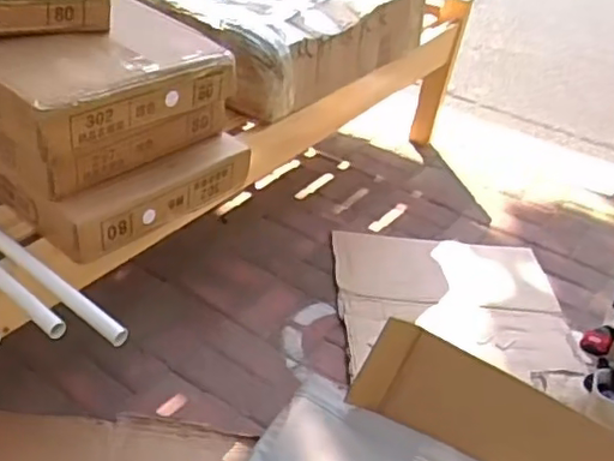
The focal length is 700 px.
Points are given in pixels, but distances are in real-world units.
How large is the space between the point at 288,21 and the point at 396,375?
2.579 ft

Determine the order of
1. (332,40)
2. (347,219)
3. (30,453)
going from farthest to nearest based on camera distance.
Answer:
(347,219)
(332,40)
(30,453)

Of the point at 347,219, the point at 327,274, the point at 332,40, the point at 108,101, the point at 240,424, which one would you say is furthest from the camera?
the point at 347,219

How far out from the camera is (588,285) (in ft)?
6.67

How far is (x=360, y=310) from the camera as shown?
1.66 m

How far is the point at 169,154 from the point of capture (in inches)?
46.32

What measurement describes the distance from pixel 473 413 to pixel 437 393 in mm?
69

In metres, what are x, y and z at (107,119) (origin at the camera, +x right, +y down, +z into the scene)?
(-0.293, -0.162, 0.999)

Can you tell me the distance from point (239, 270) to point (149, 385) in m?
0.45

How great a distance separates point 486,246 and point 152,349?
38.79 inches

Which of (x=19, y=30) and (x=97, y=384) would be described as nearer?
(x=19, y=30)

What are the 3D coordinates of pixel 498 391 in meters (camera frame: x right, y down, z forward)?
(0.327, 0.287, 1.288)

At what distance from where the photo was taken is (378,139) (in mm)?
2479

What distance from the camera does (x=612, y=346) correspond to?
56.87 inches

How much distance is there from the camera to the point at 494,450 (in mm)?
1296

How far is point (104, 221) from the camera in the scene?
3.420 feet

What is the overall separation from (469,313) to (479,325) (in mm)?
41

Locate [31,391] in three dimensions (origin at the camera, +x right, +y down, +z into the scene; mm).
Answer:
(-555, 325, 1319)

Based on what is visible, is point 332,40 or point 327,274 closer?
point 332,40

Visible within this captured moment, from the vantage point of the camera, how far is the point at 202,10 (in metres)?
1.52

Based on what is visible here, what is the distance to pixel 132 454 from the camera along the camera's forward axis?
47.82 inches

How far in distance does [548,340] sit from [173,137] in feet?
3.33

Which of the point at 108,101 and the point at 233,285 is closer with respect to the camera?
the point at 108,101
